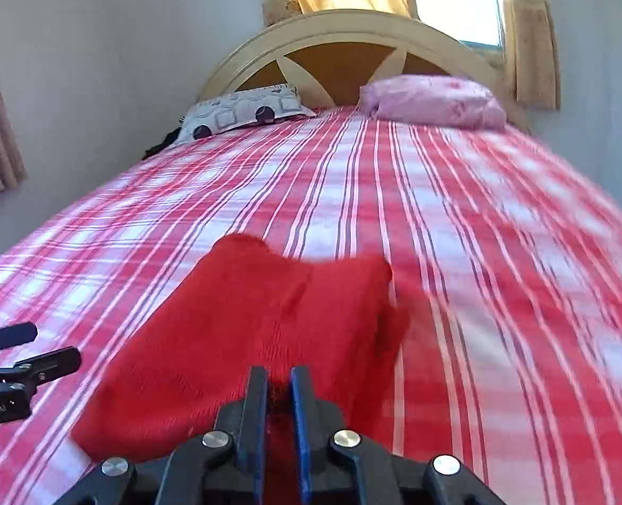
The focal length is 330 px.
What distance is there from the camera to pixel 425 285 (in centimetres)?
33.1

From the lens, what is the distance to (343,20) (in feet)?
4.374

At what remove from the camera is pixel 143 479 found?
56 mm

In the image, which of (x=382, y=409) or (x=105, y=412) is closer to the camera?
(x=105, y=412)

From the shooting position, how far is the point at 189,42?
1.570 metres

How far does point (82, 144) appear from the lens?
1.501 m

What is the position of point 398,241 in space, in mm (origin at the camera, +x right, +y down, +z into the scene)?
(111, -16, 407)

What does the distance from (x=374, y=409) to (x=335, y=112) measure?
1409 mm

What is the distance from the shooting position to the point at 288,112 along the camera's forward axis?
128.7cm

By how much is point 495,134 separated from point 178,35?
5.845ft

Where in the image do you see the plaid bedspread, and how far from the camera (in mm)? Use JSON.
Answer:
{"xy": [510, 242], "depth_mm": 391}

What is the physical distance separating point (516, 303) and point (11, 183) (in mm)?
1791

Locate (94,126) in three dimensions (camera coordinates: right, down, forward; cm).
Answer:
(-128.1, -82.3, 157.2)

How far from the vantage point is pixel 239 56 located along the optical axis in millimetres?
1546

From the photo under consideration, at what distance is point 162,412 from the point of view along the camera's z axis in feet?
0.506

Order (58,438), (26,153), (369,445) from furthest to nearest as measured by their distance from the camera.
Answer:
(26,153) > (58,438) > (369,445)

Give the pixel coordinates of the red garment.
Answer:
[250, 327]

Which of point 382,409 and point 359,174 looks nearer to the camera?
point 382,409

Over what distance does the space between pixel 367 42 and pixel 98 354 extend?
1.678 metres
